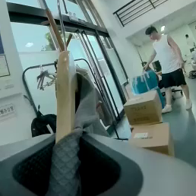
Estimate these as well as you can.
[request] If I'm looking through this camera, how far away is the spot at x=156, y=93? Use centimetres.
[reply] 140.1 cm
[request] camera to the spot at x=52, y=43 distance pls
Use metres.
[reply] 1.704 m
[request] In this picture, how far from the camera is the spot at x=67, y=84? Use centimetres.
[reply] 10.1 cm
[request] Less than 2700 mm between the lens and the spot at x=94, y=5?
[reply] No
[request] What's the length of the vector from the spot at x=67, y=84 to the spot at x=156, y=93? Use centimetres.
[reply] 149.8 cm
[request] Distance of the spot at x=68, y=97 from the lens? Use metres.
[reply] 0.100 m
